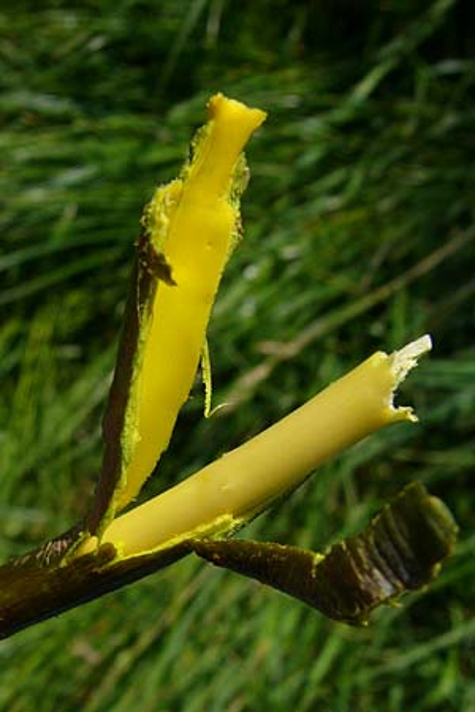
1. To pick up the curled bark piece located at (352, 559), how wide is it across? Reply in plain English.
About 0.5 in across.
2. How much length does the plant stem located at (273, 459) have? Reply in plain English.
Roughly 2.4 in.
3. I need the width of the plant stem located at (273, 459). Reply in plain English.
About 0.4 in, judging by the image.
